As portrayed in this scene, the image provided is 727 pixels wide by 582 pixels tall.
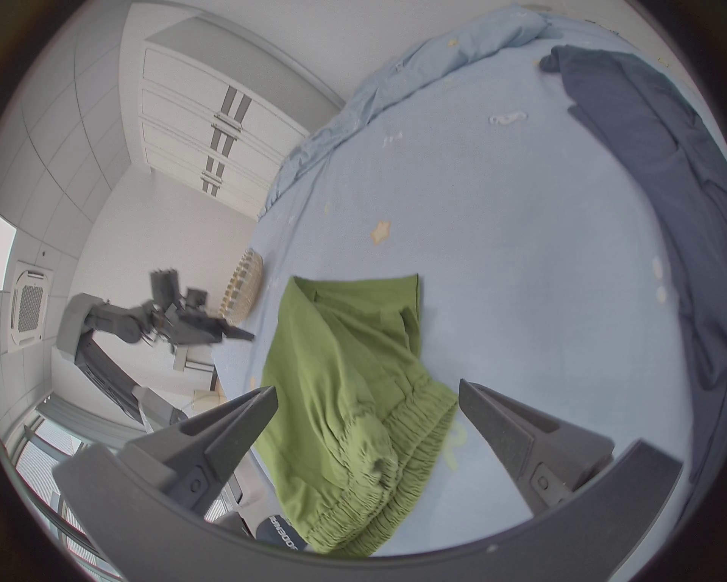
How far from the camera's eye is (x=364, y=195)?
32.5 centimetres

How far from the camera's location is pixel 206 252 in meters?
2.262

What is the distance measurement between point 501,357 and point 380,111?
2.143ft

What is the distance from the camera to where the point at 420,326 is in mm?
173

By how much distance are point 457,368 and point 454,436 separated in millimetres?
53

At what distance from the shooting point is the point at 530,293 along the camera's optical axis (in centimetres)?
11.7

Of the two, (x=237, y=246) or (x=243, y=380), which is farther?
(x=237, y=246)

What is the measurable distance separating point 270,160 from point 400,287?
1.729 metres

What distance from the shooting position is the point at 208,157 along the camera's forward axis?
1.263 m

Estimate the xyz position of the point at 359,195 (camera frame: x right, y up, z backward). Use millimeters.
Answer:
(-7, 176, -337)

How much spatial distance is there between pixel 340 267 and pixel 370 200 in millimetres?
121

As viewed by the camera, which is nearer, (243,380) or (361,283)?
(361,283)

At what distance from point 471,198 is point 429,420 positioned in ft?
0.680

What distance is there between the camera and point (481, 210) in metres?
0.164

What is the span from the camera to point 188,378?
241.8 cm

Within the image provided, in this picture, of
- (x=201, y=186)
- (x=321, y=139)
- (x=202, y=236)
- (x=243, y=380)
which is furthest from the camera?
(x=202, y=236)

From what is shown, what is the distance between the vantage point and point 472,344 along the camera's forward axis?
13.6 cm

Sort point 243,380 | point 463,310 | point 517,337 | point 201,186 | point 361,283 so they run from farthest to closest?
point 201,186, point 243,380, point 361,283, point 463,310, point 517,337

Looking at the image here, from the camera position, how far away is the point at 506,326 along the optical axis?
0.403 ft

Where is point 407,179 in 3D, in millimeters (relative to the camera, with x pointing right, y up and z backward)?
(64, 164, -259)

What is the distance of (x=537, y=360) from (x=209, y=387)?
412.0 centimetres

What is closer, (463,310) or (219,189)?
(463,310)

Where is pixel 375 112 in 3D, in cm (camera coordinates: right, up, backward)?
(3.5, 51.7, -44.6)
